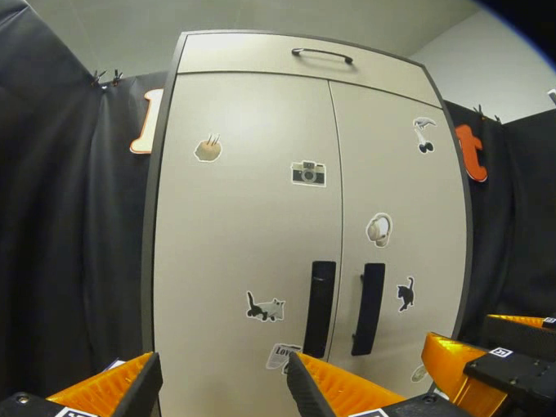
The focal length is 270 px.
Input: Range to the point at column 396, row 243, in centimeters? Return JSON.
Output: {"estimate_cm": 36.9}
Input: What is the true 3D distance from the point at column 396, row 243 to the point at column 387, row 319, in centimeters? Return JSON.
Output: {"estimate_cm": 13.2}
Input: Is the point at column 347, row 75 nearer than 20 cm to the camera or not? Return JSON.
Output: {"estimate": false}
